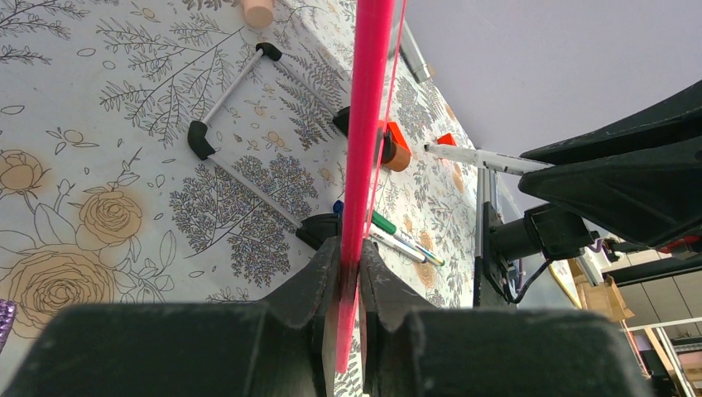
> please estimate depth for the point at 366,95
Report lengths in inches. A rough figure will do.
~3 inches
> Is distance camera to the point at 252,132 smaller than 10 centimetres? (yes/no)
no
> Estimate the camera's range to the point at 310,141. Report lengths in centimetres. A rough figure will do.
~33 centimetres
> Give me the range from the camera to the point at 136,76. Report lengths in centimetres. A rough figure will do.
~21 centimetres
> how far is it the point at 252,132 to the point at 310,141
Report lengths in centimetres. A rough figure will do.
~7 centimetres
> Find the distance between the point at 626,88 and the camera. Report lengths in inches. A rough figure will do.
~28 inches
